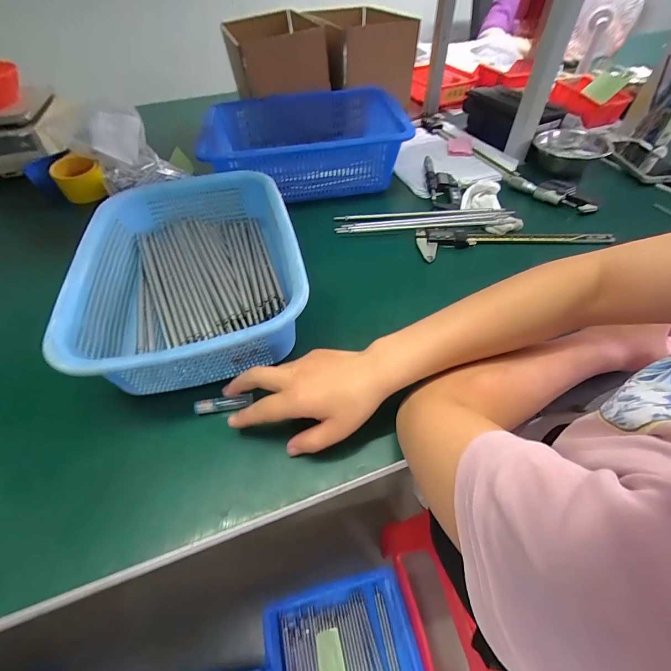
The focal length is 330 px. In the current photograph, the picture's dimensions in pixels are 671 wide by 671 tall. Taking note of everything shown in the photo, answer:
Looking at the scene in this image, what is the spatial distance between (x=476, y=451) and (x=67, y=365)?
1.048 feet

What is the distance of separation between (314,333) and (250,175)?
0.280 meters

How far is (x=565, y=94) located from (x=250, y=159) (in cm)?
67.5

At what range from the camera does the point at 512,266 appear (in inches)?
20.19

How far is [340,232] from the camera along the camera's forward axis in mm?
528

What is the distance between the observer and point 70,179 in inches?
22.40

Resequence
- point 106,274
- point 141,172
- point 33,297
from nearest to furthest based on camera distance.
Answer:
point 106,274
point 33,297
point 141,172

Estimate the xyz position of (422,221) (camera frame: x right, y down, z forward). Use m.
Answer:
(0.140, -0.184, 0.528)

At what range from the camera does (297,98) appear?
64.7cm

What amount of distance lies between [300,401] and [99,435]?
41.5cm

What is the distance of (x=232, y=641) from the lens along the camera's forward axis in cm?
86.5

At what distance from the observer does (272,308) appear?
1.109 ft

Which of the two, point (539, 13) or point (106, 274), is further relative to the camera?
point (539, 13)

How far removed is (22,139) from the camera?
62.4 centimetres

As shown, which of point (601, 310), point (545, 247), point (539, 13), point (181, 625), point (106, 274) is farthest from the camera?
point (181, 625)

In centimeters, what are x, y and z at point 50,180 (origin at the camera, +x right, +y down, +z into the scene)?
(-51.4, -27.9, 59.0)

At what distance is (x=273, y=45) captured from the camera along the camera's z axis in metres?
0.606

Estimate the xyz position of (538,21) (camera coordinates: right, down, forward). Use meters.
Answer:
(0.463, -0.714, 0.747)

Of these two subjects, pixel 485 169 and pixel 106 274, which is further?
pixel 485 169

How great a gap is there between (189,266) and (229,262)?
5.1 centimetres

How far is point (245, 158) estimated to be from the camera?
1.640 feet

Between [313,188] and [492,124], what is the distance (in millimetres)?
378

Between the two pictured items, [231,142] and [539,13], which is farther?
[539,13]
